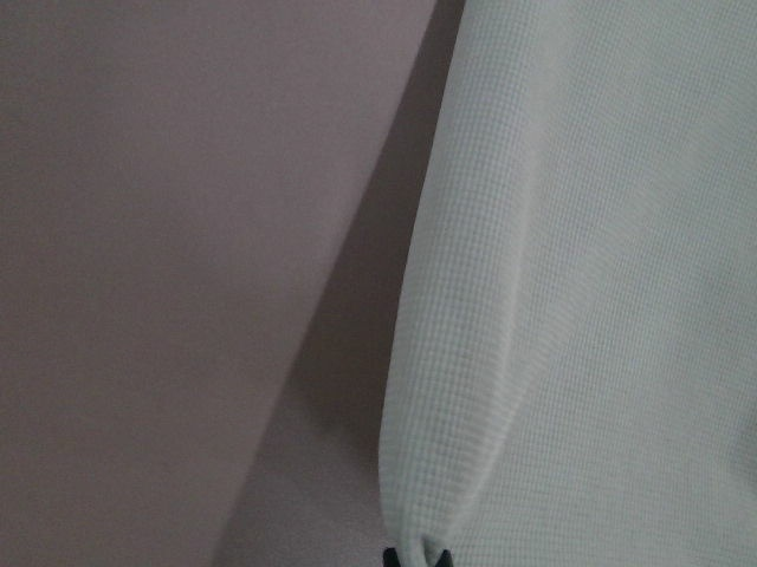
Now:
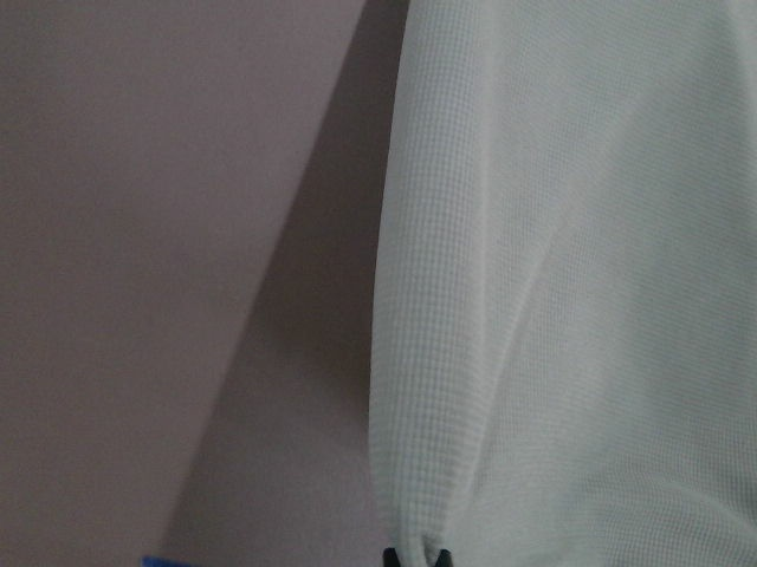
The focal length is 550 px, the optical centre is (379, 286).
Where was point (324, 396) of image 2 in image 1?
[353, 493]
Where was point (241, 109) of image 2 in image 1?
[267, 170]
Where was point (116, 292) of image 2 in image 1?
[122, 377]
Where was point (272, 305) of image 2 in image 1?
[297, 390]
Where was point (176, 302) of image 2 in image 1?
[189, 388]
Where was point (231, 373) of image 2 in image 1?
[248, 468]
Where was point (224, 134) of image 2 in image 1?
[247, 198]
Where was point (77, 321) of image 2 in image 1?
[77, 411]
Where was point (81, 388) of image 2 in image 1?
[79, 486]
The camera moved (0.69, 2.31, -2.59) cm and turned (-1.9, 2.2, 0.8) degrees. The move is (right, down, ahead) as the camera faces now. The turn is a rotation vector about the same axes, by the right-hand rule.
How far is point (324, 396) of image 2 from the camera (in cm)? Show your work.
Match in image 1: (353, 493)
Lens distortion: small
Corrected for the turn = (353, 493) rotated by (1.9, -2.2, -0.8) degrees = (335, 473)
Disparity in y = 473 - 396 = 77 px
Pixels from centre = 473 - 286 = 187 px
Depth = (focal length * move down - pixels from centre * move ahead) / disparity = (550 * 2.31 - 187 * (-2.59)) / 77 = (1270.5 - (-484.33)) / 77 = 1754.83 / 77 = 22.8 cm
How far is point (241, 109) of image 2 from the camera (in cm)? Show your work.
Match in image 1: (267, 170)
Lens distortion: small
Corrected for the turn = (267, 170) rotated by (1.9, -2.2, -0.8) degrees = (242, 151)
Disparity in y = 151 - 109 = 42 px
Pixels from centre = 151 - 286 = -135 px
Depth = (focal length * move down - pixels from centre * move ahead) / disparity = (550 * 2.31 - (-135) * (-2.59)) / 42 = (1270.5 - 349.65) / 42 = 920.85 / 42 = 21.9 cm
